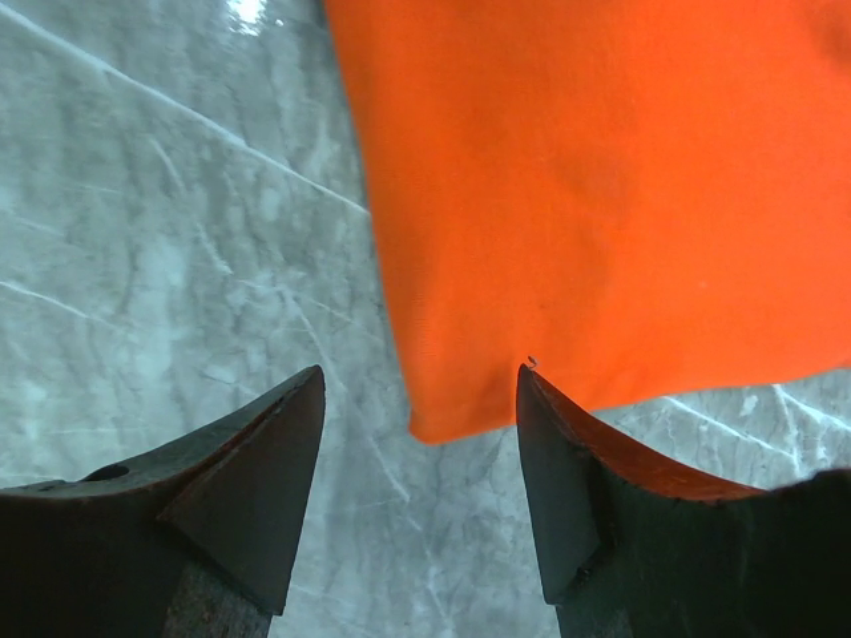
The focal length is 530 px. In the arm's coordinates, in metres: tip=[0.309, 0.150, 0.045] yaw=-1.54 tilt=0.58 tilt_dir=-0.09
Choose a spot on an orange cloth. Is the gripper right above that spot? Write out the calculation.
Orange cloth: pixel (609, 182)
Spot straight below the gripper: (414, 349)
Gap right in the image ≈ 0.063 m
Gap up in the image ≈ 0.053 m
Image right, in the arm's axes = (cos(yaw), sin(yaw)) = (cos(-1.54), sin(-1.54)) = (0.031, -1.000)
Image up, in the arm's axes = (-sin(yaw), cos(yaw)) = (1.000, 0.031)
Move = gap right · image right + gap up · image up = 0.063 · (0.031, -1.000) + 0.053 · (1.000, 0.031) = (0.055, -0.061) m
Goal = tip + move = (0.309, 0.150) + (0.055, -0.061) = (0.364, 0.089) m
Length of the move = √(0.055² + (-0.061)²) = 0.082 m
Lined up (within 0.02 m)? 0.082 ≥ 0.02, so no
